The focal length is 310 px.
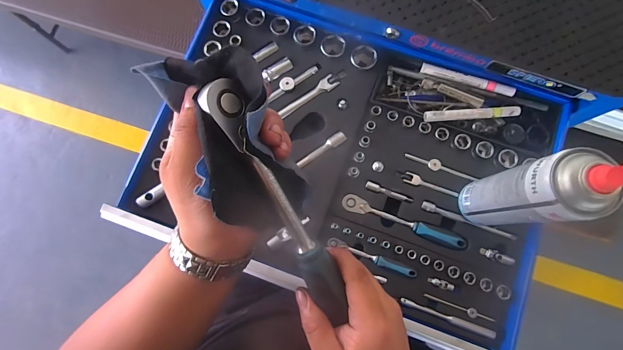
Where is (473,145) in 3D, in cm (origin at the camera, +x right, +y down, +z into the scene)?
(24.5, -4.4, 47.0)

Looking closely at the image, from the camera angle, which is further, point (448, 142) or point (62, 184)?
point (62, 184)

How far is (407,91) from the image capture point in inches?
19.52

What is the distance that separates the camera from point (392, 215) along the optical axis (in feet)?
1.527

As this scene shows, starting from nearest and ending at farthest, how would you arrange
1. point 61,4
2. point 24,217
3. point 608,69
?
point 608,69 → point 61,4 → point 24,217

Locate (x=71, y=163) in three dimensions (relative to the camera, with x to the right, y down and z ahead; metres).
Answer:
(-1.119, -0.054, 1.450)

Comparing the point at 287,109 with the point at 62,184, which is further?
the point at 62,184

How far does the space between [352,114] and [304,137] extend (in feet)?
0.277

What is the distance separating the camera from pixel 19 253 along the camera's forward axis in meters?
1.383

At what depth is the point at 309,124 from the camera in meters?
0.489

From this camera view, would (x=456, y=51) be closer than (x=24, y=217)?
Yes

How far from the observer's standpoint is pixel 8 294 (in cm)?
135.8

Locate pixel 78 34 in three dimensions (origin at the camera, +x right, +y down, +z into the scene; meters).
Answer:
(-1.054, -0.639, 1.409)

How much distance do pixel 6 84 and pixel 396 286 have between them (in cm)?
202.2

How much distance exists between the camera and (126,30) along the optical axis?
1138 millimetres

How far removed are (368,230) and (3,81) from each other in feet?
6.391

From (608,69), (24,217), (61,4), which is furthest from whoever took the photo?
(24,217)

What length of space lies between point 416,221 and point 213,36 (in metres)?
0.434

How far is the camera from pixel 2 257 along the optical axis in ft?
4.500

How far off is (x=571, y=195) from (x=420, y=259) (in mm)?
208

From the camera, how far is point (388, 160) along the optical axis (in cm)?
47.7

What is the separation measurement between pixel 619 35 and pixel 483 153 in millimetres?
225

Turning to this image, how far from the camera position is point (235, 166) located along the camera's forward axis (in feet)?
0.703
